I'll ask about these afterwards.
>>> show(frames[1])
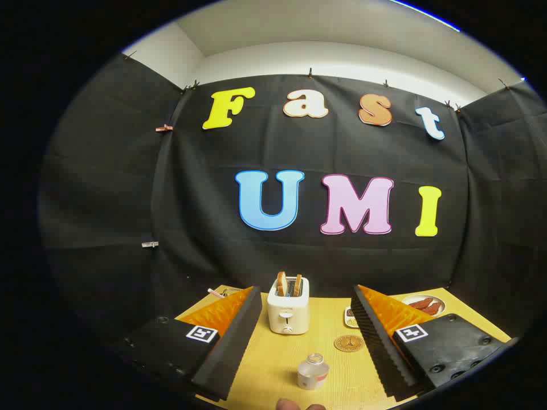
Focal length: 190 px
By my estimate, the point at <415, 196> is 0.747 m from the camera.
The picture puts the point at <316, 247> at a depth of 0.788 m.
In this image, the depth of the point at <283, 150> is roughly 0.832 m.
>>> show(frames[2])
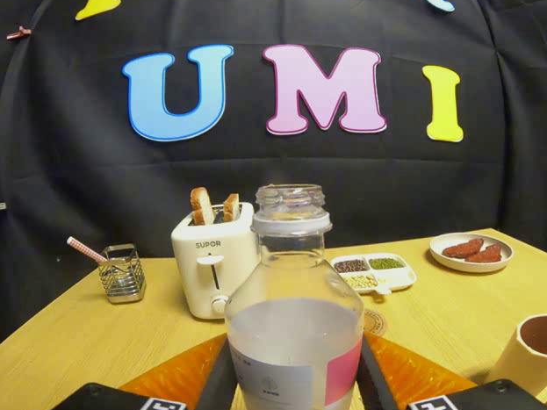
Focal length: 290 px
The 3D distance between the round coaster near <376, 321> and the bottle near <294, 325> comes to 0.336 m.
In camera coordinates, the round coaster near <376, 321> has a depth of 0.370 m.
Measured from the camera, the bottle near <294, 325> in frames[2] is 0.101 m away.
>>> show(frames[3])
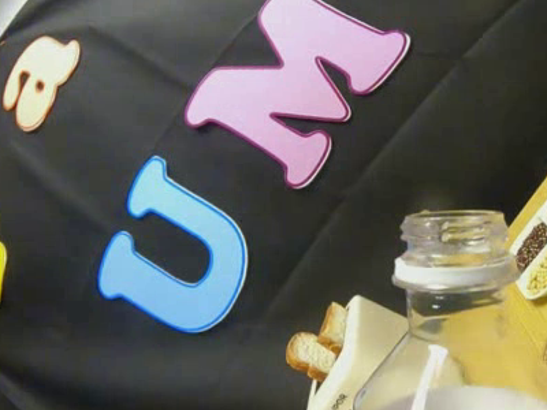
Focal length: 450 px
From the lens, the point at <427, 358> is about 0.104 m away.
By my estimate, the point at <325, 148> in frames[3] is 0.764 m from the camera.
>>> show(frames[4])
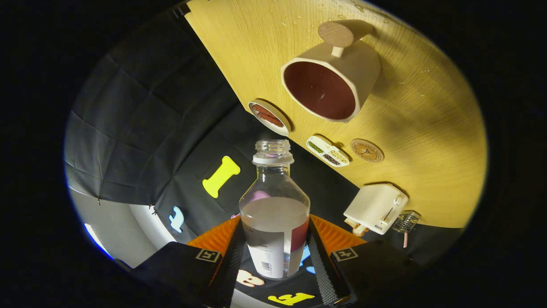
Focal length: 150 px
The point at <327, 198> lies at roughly 0.675 m from the camera.
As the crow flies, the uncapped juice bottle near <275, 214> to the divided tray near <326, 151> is 0.409 m.
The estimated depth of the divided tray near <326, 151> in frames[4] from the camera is 0.464 m.
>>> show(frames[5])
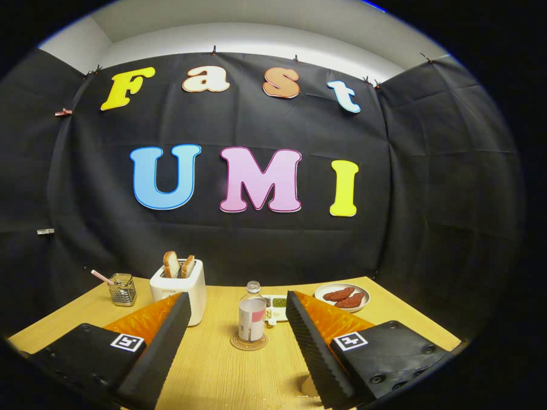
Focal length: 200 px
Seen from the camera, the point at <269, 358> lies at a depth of 0.311 m.
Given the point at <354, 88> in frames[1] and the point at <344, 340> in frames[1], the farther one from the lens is the point at <354, 88> in frames[1].
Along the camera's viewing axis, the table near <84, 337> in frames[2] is 0.355 m out.
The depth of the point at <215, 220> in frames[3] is 0.811 m.
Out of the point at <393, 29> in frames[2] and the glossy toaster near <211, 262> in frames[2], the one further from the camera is the point at <393, 29> in frames[2].
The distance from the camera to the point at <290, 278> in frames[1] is 0.632 m.
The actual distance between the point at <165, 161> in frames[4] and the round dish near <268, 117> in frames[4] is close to 0.909 m.
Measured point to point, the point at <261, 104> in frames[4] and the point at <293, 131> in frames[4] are 0.199 m apart.
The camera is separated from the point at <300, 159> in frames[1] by 0.820 m.
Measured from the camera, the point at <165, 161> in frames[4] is 0.906 m away.
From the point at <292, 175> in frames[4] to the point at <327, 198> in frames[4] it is 0.230 m.
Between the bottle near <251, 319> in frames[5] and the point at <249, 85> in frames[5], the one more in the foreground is the bottle near <251, 319> in frames[5].
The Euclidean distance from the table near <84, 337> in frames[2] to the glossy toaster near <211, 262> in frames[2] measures 0.287 m.
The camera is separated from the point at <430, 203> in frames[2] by 0.845 m.
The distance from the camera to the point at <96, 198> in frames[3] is 0.868 m.
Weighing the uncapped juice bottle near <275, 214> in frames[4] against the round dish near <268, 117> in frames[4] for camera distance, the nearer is the uncapped juice bottle.
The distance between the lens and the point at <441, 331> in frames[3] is 0.105 m.
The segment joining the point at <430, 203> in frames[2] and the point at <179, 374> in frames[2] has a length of 0.936 m.
